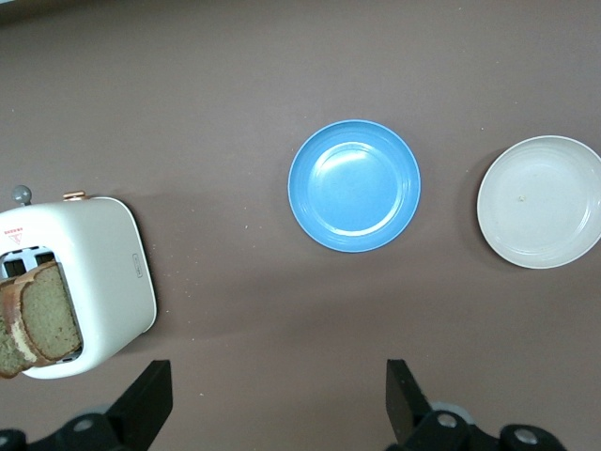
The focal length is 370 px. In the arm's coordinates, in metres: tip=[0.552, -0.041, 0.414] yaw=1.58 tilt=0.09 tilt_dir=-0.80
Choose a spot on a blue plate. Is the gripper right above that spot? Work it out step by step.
Blue plate: pixel (353, 180)
Going straight down, the gripper lands at: (314, 230)
Gap right in the picture ≈ 0.061 m
Gap up in the picture ≈ 0.075 m
Picture right, in the arm's axes = (cos(yaw), sin(yaw)) = (cos(1.58), sin(1.58)) = (-0.009, 1.000)
Picture up, in the arm's axes = (-sin(yaw), cos(yaw)) = (-1.000, -0.009)
Move = gap right · picture right + gap up · picture up = 0.061 · (-0.009, 1.000) + 0.075 · (-1.000, -0.009) = (-0.076, 0.060) m
New position = tip + move = (0.552, -0.041) + (-0.076, 0.060) = (0.476, 0.019) m
Distance to move = √((-0.076)² + 0.060²) = 0.097 m
Lined up (within 0.02 m)? 0.097 ≥ 0.02, so no
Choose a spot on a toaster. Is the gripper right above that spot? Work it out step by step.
Toaster: pixel (84, 232)
Going straight down, the gripper lands at: (314, 230)
Gap right in the picture ≈ -0.289 m
Gap up in the picture ≈ 0.019 m
Picture right, in the arm's axes = (cos(yaw), sin(yaw)) = (cos(1.58), sin(1.58)) = (-0.009, 1.000)
Picture up, in the arm's axes = (-sin(yaw), cos(yaw)) = (-1.000, -0.009)
Move = gap right · picture right + gap up · picture up = -0.289 · (-0.009, 1.000) + 0.019 · (-1.000, -0.009) = (-0.016, -0.289) m
New position = tip + move = (0.552, -0.041) + (-0.016, -0.289) = (0.536, -0.330) m
Distance to move = √((-0.016)² + (-0.289)²) = 0.289 m
Lined up (within 0.02 m)? 0.289 ≥ 0.02, so no
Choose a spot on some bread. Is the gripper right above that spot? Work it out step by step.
Bread: pixel (36, 304)
Going straight down, the gripper lands at: (314, 230)
Gap right in the picture ≈ -0.308 m
Gap up in the picture ≈ -0.053 m
Picture right, in the arm's axes = (cos(yaw), sin(yaw)) = (cos(1.58), sin(1.58)) = (-0.009, 1.000)
Picture up, in the arm's axes = (-sin(yaw), cos(yaw)) = (-1.000, -0.009)
Move = gap right · picture right + gap up · picture up = -0.308 · (-0.009, 1.000) + (-0.053) · (-1.000, -0.009) = (0.056, -0.308) m
New position = tip + move = (0.552, -0.041) + (0.056, -0.308) = (0.608, -0.349) m
Distance to move = √(0.056² + (-0.308)²) = 0.313 m
Lined up (within 0.02 m)? 0.313 ≥ 0.02, so no
